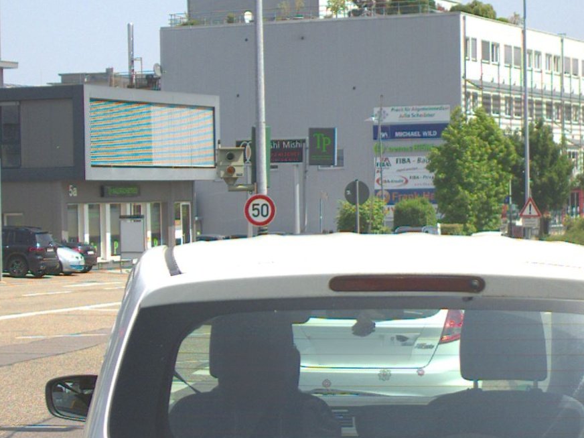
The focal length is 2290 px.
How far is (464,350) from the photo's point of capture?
4576 millimetres

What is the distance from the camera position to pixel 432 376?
447cm

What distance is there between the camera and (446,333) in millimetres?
4546

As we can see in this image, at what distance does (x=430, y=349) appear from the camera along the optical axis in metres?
4.52
